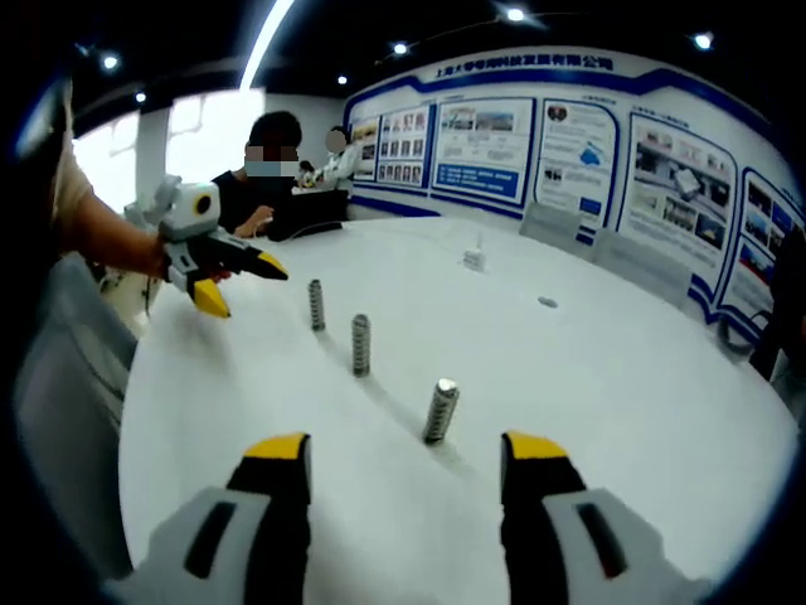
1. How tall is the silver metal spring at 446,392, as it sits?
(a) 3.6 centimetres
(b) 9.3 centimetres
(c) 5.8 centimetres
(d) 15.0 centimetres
(c) 5.8 centimetres
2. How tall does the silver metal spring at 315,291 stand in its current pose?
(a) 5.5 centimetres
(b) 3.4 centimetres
(a) 5.5 centimetres
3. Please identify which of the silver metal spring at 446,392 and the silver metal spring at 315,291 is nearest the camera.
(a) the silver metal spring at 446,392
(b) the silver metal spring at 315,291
(a) the silver metal spring at 446,392
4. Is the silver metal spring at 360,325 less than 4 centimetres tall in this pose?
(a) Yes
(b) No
(b) No
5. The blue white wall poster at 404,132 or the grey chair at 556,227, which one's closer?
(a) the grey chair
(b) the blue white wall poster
(a) the grey chair
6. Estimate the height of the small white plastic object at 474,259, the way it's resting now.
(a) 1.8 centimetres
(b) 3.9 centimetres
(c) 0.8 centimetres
(b) 3.9 centimetres
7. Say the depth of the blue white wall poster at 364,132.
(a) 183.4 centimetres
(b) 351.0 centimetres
(b) 351.0 centimetres
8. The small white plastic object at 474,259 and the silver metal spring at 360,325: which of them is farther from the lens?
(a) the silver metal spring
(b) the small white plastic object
(b) the small white plastic object
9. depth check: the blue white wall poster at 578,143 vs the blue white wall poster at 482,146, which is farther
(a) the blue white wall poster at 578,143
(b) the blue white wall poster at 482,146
(b) the blue white wall poster at 482,146
